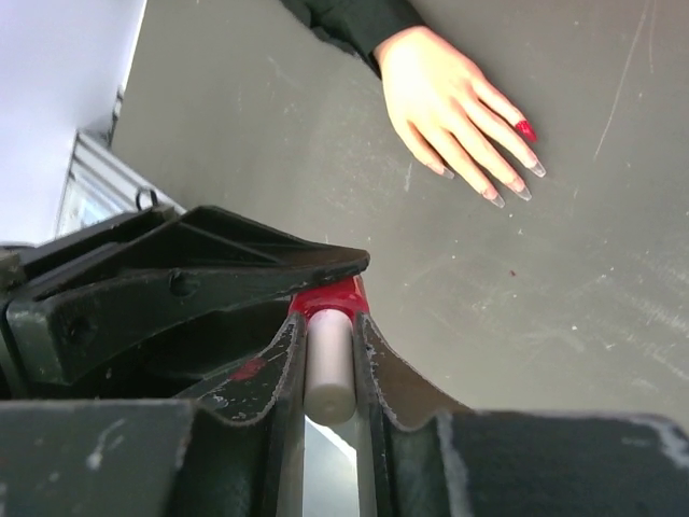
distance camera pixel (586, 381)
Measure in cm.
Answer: 36.4 centimetres
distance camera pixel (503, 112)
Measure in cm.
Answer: 34.9 centimetres
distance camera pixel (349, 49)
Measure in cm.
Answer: 40.0 centimetres
